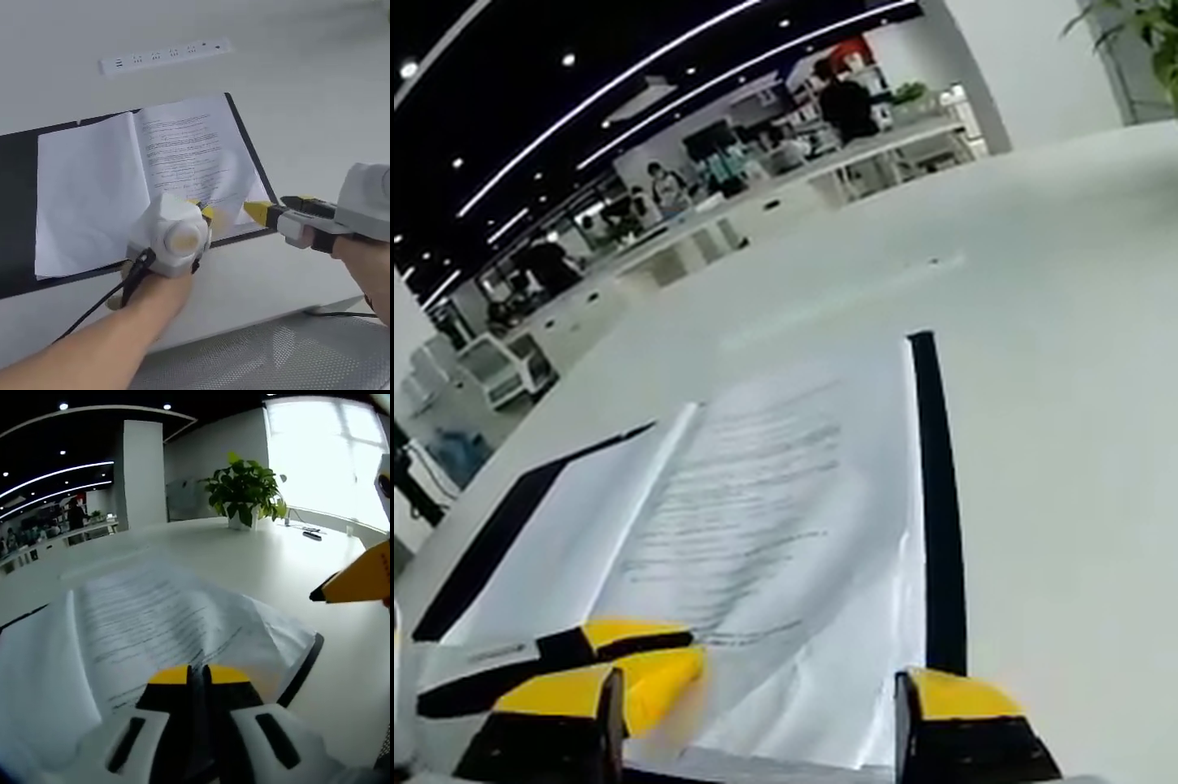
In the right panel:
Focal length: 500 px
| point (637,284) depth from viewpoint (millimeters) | 2790 |
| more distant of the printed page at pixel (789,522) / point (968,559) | printed page at pixel (789,522) |
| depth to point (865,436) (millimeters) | 282 |
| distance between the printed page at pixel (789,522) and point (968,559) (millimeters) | 93 |
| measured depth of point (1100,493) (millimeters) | 182 |
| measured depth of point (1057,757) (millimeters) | 105 |
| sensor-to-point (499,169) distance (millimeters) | 4487 |
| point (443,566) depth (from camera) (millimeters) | 445 |
